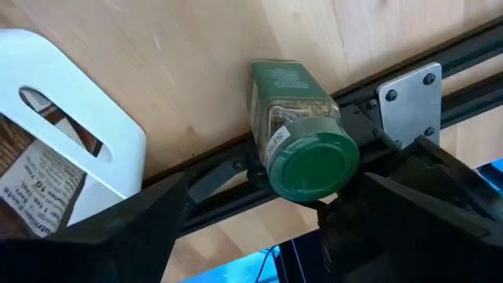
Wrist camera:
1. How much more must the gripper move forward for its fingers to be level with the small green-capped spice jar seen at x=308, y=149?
It's 0.5 inches.
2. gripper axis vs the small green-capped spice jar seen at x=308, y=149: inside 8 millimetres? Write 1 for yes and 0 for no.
0
